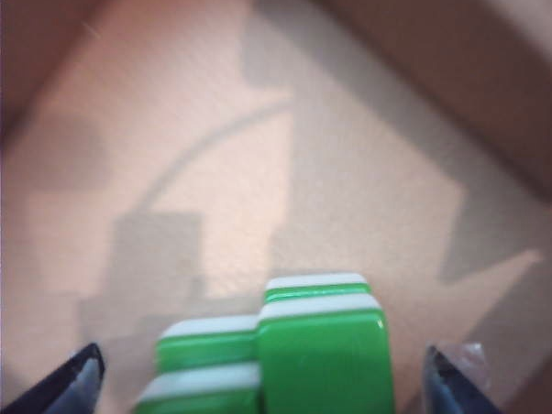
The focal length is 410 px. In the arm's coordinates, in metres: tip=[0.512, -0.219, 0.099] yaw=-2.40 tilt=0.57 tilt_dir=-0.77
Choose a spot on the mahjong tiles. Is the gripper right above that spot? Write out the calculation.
Mahjong tiles: pixel (303, 350)
Going straight down, the gripper lands at: (261, 360)
Gap right in the image ≈ 0.010 m
Gap up in the image ≈ 0.002 m
Image right, in the arm's axes = (cos(yaw), sin(yaw)) = (cos(-2.40), sin(-2.40)) = (-0.737, -0.675)
Image up, in the arm's axes = (-sin(yaw), cos(yaw)) = (0.675, -0.737)
Move = gap right · image right + gap up · image up = 0.010 · (-0.737, -0.675) + 0.002 · (0.675, -0.737) = (-0.006, -0.008) m
New position = tip + move = (0.512, -0.219) + (-0.006, -0.008) = (0.506, -0.227) m
Length of the move = √((-0.006)² + (-0.008)²) = 0.010 m
Lined up (within 0.02 m)? 0.010 < 0.02, so yes
